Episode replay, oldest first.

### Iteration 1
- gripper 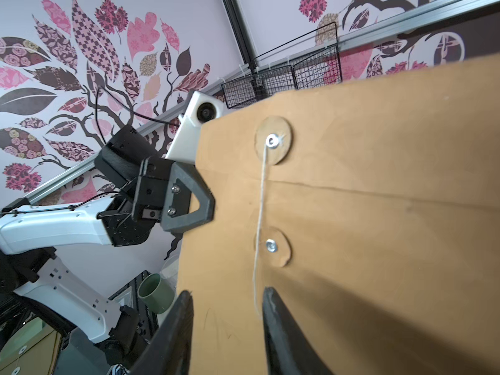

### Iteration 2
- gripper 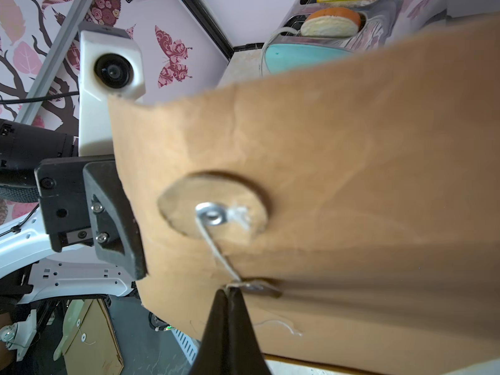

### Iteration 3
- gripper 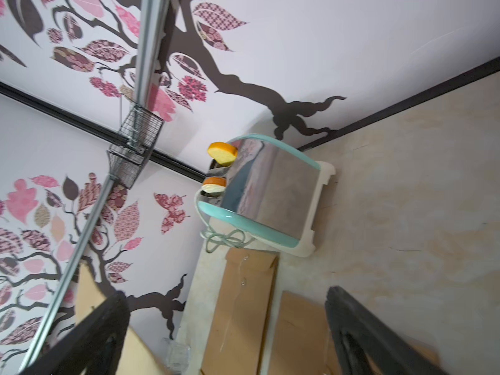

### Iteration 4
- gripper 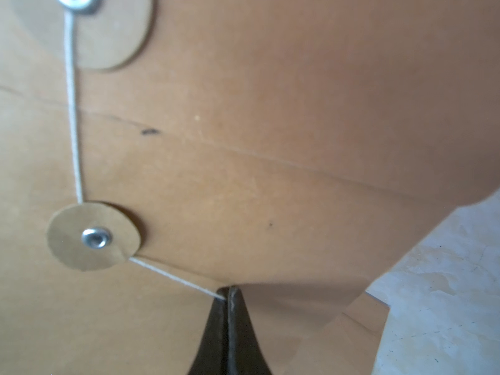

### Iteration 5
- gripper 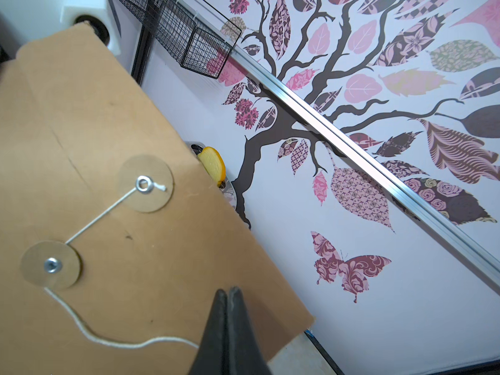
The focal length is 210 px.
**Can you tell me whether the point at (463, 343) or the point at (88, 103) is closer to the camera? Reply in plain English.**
The point at (88, 103) is in front.

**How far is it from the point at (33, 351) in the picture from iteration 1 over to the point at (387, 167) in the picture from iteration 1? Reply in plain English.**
108.1 cm or so.

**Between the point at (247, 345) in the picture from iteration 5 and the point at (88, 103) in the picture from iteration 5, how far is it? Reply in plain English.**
Roughly 11.8 cm.

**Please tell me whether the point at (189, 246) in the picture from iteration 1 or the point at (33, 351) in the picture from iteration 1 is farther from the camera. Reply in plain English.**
Looks like the point at (33, 351) in the picture from iteration 1.

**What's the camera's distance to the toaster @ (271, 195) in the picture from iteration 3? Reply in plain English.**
Its depth is about 38.2 cm.

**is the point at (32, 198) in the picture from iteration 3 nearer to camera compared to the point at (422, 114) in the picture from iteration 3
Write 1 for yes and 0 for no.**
0

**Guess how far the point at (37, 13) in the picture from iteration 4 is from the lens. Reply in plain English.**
3.7 cm from the camera.

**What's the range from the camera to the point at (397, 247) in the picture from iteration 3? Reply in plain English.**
It's roughly 31.6 cm from the lens.

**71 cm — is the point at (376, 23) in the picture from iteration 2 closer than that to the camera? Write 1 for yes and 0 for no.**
1

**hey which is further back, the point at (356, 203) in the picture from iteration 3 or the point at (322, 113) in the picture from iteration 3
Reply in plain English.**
The point at (322, 113) in the picture from iteration 3 is farther.

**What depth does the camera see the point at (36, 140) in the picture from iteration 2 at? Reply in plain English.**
Estimated at 16.8 cm.

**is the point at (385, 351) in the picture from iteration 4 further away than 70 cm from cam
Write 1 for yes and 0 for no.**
0

